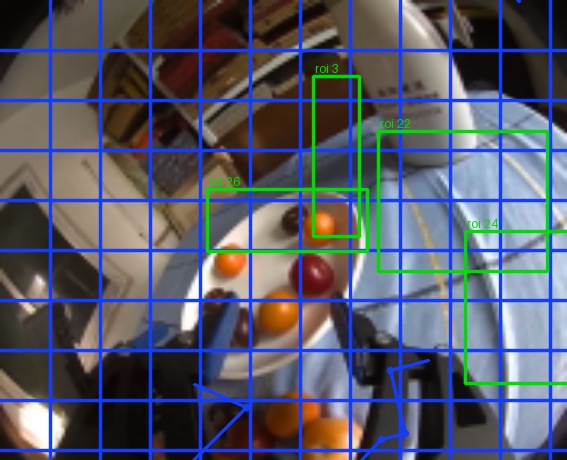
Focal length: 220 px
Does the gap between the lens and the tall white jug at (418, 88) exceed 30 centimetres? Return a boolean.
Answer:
False
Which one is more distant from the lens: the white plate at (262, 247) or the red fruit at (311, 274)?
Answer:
The white plate.
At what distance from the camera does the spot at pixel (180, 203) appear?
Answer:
129.1 centimetres.
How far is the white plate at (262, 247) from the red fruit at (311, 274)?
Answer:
14.5 centimetres.
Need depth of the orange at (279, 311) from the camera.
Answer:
17.9 centimetres.
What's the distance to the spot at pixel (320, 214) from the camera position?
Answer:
22.9 centimetres.
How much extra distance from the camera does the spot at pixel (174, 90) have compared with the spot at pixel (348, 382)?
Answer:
65.3 centimetres.
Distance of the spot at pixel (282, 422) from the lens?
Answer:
10.9 centimetres.
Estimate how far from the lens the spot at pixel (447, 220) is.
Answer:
16.6 centimetres.
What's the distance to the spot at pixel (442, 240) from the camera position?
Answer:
15.9 centimetres.
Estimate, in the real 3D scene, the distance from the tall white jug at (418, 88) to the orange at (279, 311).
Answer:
26.7 centimetres.
